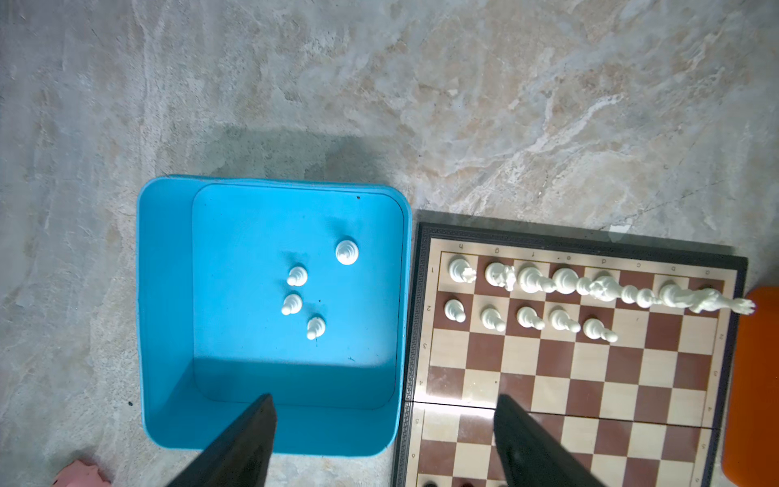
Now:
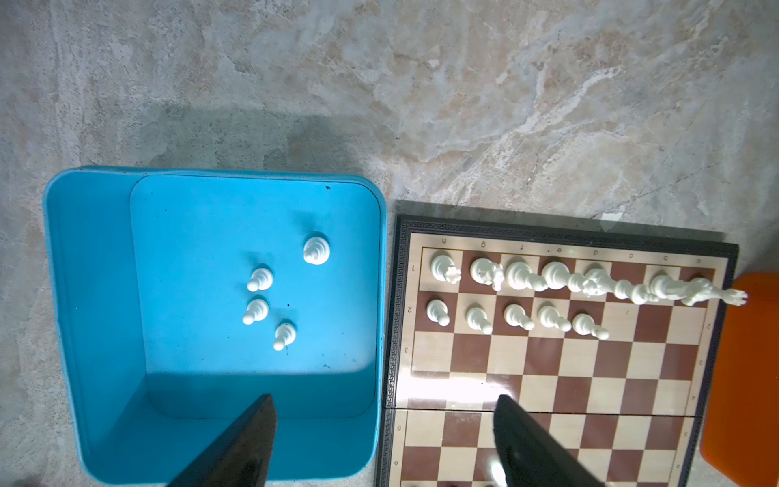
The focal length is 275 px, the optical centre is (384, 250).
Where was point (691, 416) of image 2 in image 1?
[709, 428]
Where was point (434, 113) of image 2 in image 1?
[453, 134]
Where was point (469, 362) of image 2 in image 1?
[483, 360]
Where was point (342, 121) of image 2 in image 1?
[372, 141]
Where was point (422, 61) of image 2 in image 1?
[443, 90]
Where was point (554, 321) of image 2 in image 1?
[564, 323]
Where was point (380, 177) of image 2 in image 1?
[404, 189]
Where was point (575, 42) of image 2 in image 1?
[580, 73]
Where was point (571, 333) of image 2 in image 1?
[581, 336]
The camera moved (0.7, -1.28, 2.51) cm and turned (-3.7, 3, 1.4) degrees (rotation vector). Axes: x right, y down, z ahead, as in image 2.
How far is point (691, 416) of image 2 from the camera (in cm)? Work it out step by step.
Same point in image 1: (709, 428)
Lens distortion: small, but non-square pixels can throw off triangulation
Depth ≈ 24.3 cm
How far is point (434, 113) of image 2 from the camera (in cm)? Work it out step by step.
Same point in image 1: (453, 134)
Lens distortion: small, but non-square pixels can throw off triangulation
Depth ≈ 20.9 cm
